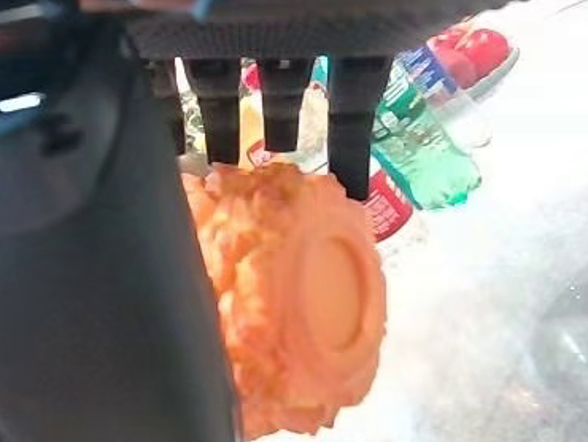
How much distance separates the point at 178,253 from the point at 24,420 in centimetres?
2.6

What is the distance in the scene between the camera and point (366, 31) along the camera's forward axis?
2.42 inches

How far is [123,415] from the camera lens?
59mm

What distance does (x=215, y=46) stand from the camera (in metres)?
0.065

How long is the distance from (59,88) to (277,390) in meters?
0.068

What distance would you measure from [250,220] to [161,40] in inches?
1.90

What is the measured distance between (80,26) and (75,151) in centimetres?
1.4

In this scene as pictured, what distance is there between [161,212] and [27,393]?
0.025 m

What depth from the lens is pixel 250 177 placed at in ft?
0.359

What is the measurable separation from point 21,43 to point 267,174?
0.223ft

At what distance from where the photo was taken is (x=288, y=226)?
0.101 meters

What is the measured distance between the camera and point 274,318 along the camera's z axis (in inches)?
3.61

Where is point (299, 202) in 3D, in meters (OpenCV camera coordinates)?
(0.001, -0.004, 0.105)

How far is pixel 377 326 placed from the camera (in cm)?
11.3

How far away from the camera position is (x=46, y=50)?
0.151 ft

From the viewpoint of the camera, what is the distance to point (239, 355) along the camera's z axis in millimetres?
89

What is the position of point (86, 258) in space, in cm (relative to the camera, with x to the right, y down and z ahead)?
(-2.2, 0.4, 4.8)

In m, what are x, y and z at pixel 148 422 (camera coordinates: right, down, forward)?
(-0.019, 0.025, 0.061)
